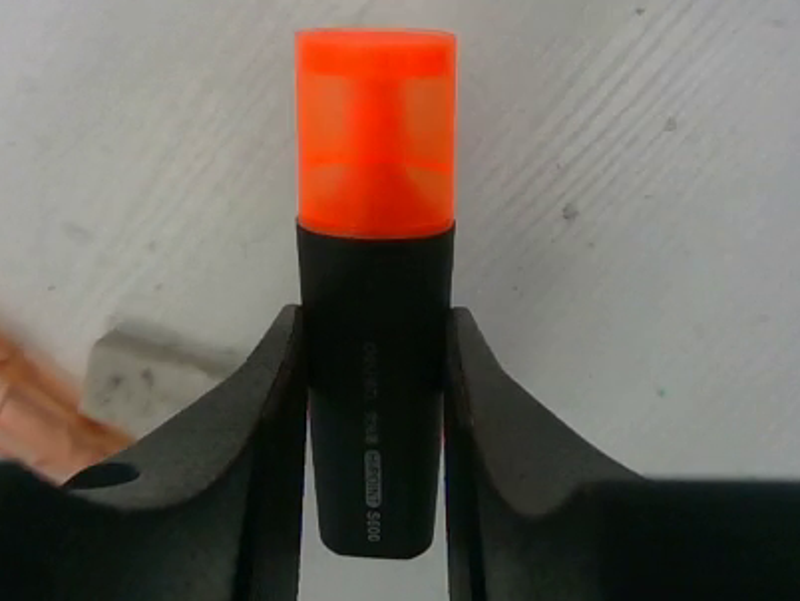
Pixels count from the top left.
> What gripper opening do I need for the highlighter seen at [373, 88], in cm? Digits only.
2.5
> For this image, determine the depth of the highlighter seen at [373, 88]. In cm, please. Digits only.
11.3
